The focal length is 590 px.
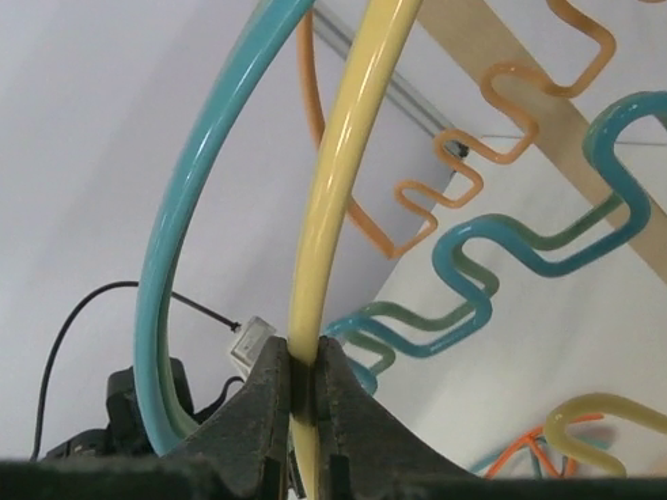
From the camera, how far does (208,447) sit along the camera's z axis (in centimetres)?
7.8

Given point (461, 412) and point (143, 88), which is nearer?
point (461, 412)

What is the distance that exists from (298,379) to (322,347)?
21mm

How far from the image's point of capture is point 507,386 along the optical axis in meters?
0.63

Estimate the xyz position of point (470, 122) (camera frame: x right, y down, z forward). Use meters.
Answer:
(0.212, -0.196, 0.926)

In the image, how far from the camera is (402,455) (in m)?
0.08

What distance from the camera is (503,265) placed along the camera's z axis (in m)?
0.74

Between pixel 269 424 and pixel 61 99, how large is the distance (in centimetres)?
78.4

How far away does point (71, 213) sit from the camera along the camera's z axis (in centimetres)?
79.0

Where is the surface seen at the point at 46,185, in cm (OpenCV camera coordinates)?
(-38.3, -8.6, 77.0)

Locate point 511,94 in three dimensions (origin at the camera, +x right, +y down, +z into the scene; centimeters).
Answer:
(7.7, -6.7, 26.0)

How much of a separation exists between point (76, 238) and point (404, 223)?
1.701 ft

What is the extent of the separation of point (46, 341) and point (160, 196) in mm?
263

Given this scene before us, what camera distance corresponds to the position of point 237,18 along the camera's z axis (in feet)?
2.71

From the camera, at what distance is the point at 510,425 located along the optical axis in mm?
603

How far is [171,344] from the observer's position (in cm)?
88.7

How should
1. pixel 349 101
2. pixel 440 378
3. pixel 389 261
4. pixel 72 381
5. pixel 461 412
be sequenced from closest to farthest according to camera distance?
pixel 349 101, pixel 461 412, pixel 440 378, pixel 72 381, pixel 389 261

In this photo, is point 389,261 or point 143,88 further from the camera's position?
point 389,261

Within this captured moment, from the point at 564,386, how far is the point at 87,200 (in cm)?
63.8

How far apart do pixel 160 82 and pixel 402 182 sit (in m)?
0.40

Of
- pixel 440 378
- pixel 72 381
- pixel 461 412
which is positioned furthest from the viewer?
pixel 72 381

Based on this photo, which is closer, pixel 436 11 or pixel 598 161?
pixel 436 11

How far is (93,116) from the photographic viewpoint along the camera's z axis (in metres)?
0.78
